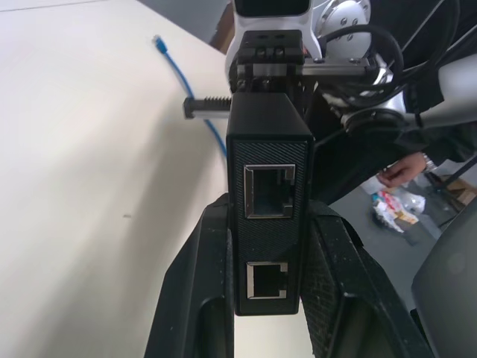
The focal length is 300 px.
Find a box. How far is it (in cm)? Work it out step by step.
Pixel: (267, 171)
Endpoints: (230, 203), (307, 203)
Size in the image = 307 - 230 = 77 px
True size: about 2.0 cm
Distance from the camera = focal length * true size / size in the image = 300 * 2.0 / 77 = 7.8 cm
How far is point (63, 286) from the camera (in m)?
0.16
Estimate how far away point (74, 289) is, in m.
0.16
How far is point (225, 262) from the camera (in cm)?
6.4
